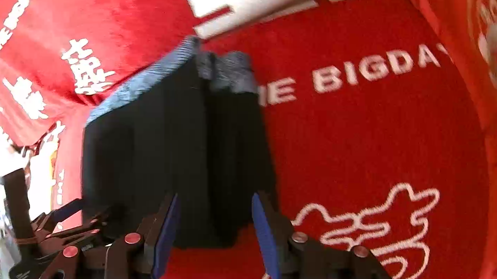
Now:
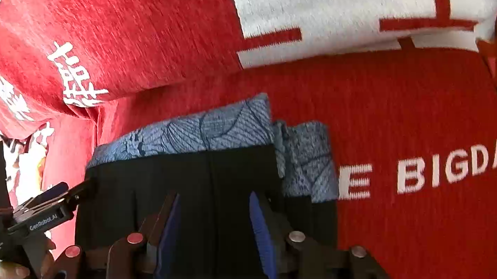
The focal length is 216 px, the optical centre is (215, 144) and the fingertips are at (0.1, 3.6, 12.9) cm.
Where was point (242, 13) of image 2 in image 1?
[194, 3]
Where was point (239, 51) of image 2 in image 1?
[196, 26]
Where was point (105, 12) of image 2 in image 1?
[110, 13]
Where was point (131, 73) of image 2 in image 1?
[130, 54]
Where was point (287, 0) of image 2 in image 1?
out of view
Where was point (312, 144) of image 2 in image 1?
[234, 63]
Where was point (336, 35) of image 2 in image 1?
[254, 4]
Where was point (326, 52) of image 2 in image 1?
[255, 18]
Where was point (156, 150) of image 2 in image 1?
[140, 91]
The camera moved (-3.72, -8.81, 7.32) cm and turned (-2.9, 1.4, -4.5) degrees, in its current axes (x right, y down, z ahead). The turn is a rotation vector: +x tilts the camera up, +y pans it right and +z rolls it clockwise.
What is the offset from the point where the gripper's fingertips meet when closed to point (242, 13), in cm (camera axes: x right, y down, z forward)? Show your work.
Match in image 1: (194, 3)
Lens distortion: too large to triangulate
Depth: about 13.8 cm
Right of the camera: about 2.0 cm
Down from the camera: about -9.7 cm
Offset = (right, down, depth) - fingertips = (2.0, -9.7, 13.8) - (0.1, 3.6, 12.9) = (1.9, -13.3, 0.9) cm
Between the fingers? no
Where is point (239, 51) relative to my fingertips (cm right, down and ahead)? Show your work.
Match in image 1: (196, 26)
Lens distortion: too large to triangulate
Depth: about 16.5 cm
Right of the camera: about 1.9 cm
Down from the camera: about -7.7 cm
Offset = (right, down, depth) - fingertips = (1.9, -7.7, 16.5) - (0.1, 3.6, 12.9) = (1.8, -11.3, 3.6) cm
Between the fingers? no
